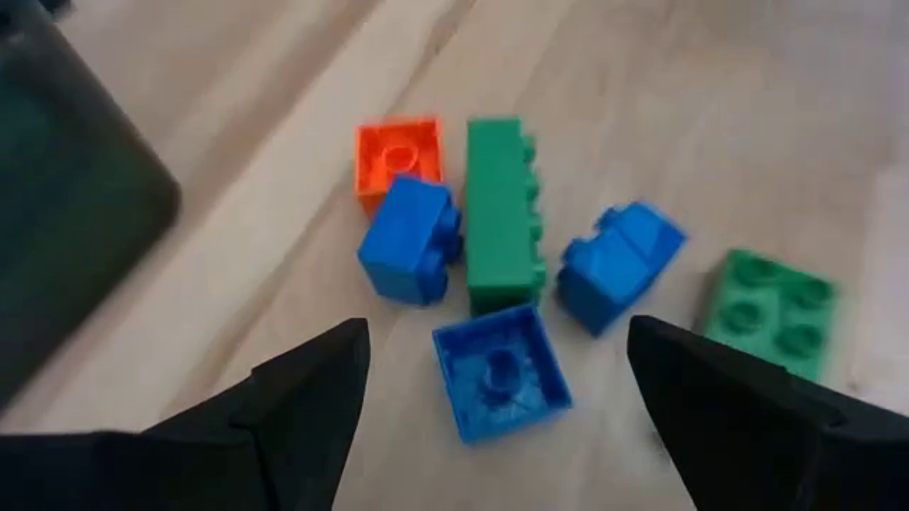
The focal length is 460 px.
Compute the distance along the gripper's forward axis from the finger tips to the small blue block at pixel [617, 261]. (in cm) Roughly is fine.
3
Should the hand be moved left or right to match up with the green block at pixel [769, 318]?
right
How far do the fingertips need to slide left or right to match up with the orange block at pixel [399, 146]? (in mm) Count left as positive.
+31
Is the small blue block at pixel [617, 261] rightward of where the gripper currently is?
Yes.
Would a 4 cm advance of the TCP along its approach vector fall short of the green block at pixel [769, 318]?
No.
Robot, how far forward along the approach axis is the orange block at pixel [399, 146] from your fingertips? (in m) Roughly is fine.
0.08
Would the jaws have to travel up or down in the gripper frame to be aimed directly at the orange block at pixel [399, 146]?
up
